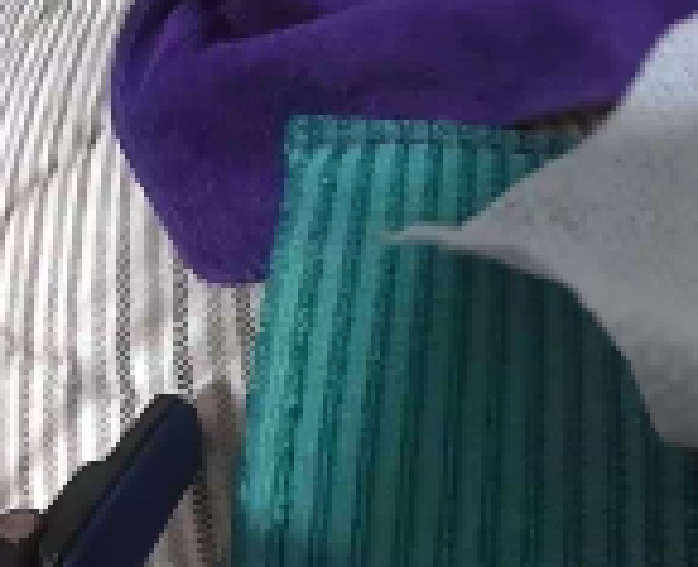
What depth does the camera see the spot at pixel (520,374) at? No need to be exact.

about 0.11 m

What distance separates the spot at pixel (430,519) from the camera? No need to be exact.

about 0.10 m

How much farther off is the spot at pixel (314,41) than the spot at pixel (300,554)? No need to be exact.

about 0.02 m

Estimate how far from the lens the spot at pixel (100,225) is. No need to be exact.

about 0.15 m

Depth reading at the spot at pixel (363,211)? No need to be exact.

about 0.12 m

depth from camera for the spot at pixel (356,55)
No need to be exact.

about 0.12 m

